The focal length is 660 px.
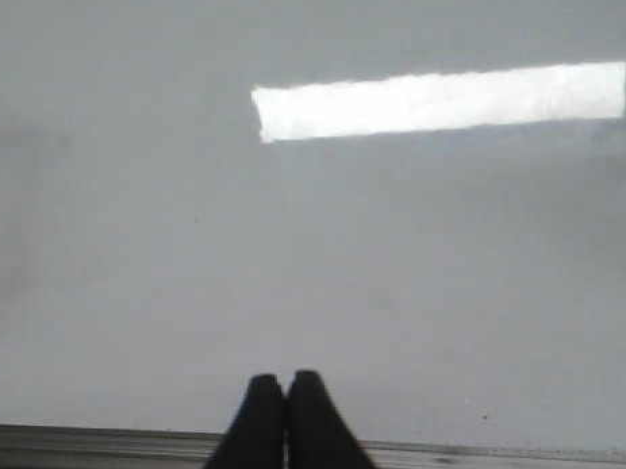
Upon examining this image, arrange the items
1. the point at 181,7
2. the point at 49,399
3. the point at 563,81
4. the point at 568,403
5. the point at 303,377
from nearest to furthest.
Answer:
1. the point at 303,377
2. the point at 568,403
3. the point at 49,399
4. the point at 563,81
5. the point at 181,7

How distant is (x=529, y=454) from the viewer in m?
0.256

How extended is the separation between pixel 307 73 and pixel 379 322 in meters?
0.124

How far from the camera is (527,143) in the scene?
29.5 centimetres

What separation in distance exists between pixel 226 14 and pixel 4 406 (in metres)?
0.211

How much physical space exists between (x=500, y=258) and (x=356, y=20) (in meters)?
0.134

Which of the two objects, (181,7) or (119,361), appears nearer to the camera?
(119,361)

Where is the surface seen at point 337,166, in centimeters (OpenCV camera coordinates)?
(1.1, -3.1, 30.1)

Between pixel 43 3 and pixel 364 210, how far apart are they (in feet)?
0.667

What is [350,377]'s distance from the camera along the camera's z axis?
0.272 metres

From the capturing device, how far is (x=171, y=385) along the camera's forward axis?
27.9cm

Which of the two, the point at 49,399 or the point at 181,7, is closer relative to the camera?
the point at 49,399

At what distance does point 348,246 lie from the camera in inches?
11.38

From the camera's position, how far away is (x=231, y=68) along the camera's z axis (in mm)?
322

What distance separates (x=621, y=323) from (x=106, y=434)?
21.3 cm

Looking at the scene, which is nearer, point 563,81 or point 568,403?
point 568,403

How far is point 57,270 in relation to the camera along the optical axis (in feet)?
0.983

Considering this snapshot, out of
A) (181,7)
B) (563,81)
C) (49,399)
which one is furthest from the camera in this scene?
(181,7)

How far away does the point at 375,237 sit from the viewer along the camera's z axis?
289 millimetres

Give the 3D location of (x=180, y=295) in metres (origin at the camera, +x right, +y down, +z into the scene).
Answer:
(-0.059, 0.027, 0.290)

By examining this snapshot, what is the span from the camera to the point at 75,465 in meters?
0.266

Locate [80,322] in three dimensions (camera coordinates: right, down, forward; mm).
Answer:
(-103, 39, 291)

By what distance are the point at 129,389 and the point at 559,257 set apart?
18.9cm
